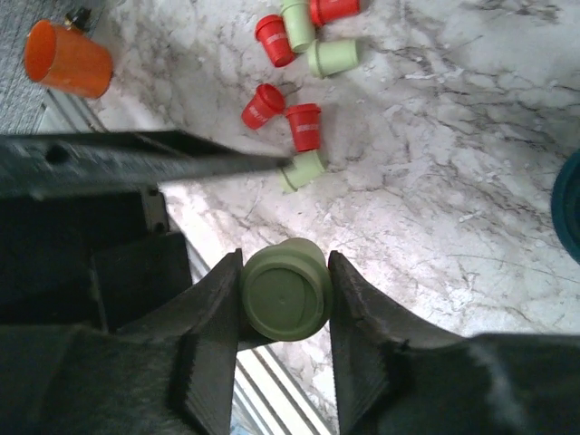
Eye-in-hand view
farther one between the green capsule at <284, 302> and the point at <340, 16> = point at <340, 16>
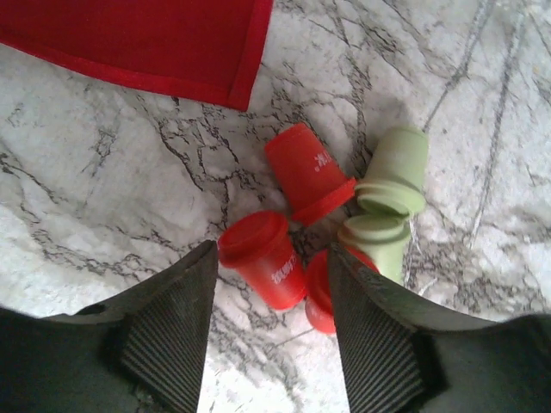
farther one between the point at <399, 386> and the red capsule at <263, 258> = red capsule at <263, 258>
